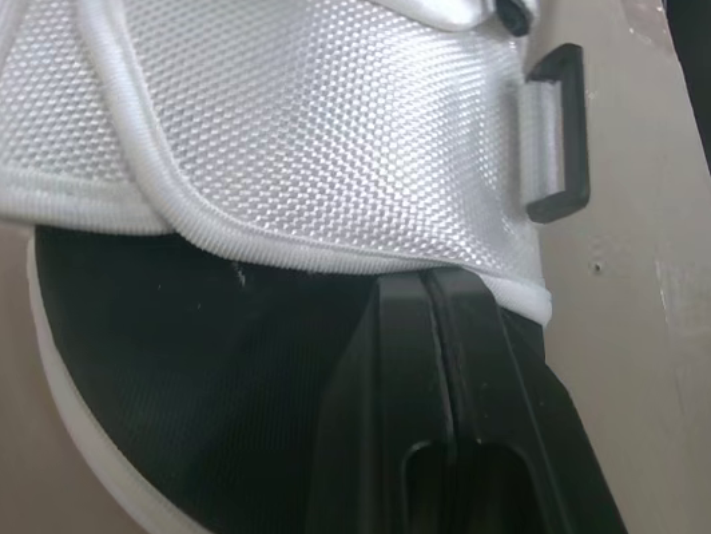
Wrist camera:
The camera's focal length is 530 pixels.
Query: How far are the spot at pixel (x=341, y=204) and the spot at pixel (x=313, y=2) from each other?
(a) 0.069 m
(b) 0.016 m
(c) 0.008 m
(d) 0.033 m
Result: d
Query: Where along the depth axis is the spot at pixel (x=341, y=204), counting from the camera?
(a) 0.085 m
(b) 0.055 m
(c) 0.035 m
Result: a
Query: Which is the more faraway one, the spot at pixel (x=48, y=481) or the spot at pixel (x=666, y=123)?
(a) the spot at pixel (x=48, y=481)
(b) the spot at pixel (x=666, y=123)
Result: b
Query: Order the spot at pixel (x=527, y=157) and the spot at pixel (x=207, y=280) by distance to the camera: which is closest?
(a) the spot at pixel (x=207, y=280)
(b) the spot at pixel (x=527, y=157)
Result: a
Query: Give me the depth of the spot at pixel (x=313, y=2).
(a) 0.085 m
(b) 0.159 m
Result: a
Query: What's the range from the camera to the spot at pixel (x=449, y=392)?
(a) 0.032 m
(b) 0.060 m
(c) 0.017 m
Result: b
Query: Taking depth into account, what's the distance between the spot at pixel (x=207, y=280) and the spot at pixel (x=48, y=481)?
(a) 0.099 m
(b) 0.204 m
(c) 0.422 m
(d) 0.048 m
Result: d
